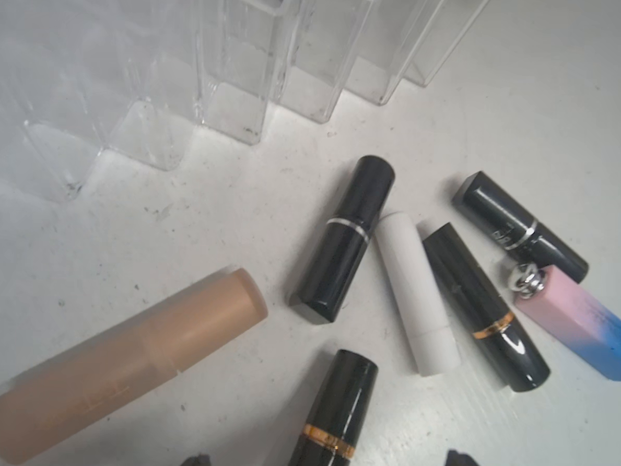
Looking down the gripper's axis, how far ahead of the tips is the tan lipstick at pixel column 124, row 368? Roughly 27 millimeters.
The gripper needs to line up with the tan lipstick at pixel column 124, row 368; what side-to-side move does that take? Left 63 millimeters.
